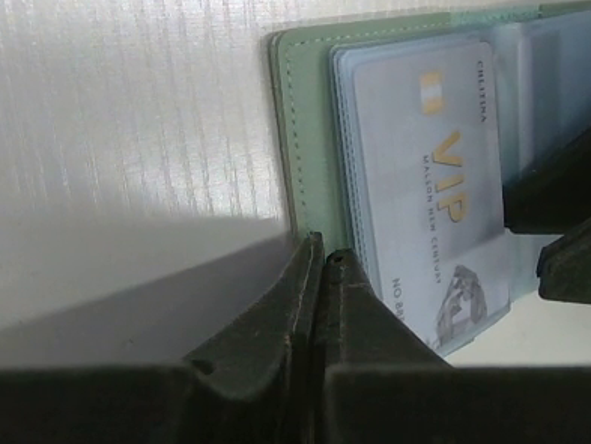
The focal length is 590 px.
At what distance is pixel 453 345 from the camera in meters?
0.179

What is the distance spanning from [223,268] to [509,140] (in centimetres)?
9.8

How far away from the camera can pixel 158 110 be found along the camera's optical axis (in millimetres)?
126

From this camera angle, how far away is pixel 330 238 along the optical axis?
153mm

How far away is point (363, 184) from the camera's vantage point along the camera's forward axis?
0.148 metres

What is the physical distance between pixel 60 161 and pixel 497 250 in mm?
129

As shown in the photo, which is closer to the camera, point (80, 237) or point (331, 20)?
point (80, 237)

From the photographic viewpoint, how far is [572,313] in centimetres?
24.0

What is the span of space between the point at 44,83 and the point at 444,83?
99 millimetres

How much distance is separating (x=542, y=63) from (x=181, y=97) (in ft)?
0.389

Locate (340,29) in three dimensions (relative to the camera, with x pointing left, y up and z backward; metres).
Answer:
(-0.011, 0.049, -0.146)

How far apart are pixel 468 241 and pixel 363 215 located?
1.70 inches

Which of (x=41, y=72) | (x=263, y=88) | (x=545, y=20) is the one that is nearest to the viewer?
(x=41, y=72)

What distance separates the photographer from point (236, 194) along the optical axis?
14.0 cm

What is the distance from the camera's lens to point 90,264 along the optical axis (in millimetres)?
125

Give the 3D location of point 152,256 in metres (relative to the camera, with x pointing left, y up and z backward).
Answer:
(0.030, -0.007, -0.131)

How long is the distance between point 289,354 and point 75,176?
0.062 metres

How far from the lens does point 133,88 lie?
4.81 inches

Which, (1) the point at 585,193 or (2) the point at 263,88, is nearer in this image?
(2) the point at 263,88

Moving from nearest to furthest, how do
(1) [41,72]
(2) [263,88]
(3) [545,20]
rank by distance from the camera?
(1) [41,72], (2) [263,88], (3) [545,20]

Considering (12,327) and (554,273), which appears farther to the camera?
(554,273)

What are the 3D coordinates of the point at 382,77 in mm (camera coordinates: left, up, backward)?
(-22, 36, -145)

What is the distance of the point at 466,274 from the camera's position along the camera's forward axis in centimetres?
17.6
